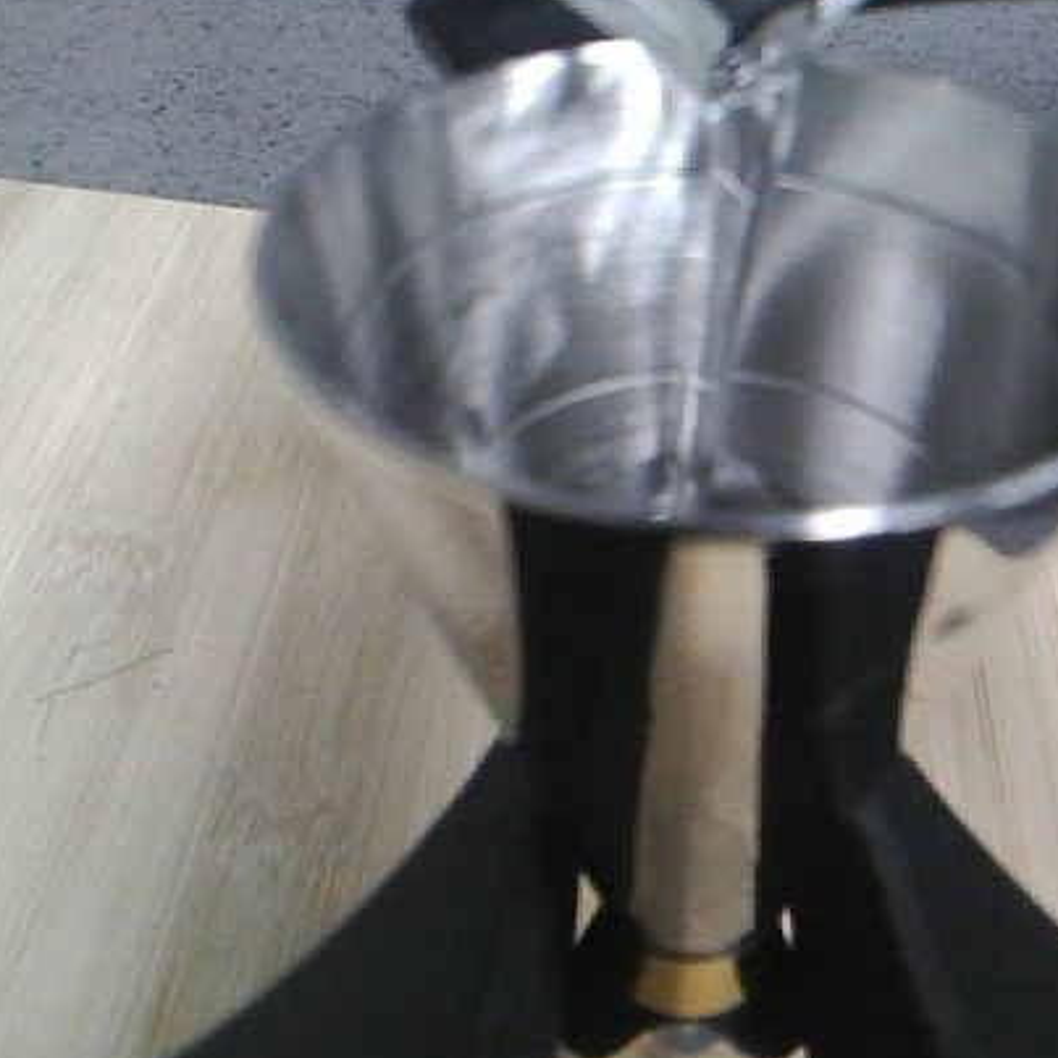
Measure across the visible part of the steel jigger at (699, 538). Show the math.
Actual span ~ 6.6 cm
Edge pixels: (699, 101), (699, 1038)
Span in the image = 1038 - 101 = 937 px
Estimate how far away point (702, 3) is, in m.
0.089
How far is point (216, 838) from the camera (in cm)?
18.8
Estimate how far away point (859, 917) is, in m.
0.079
